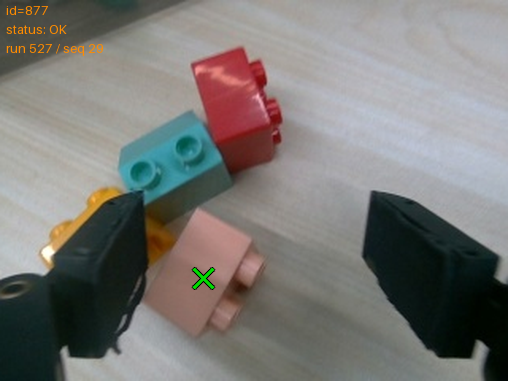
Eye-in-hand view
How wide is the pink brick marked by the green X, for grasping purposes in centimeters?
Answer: Approximately 2.7 cm
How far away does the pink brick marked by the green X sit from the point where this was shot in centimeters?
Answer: Approximately 9.8 cm
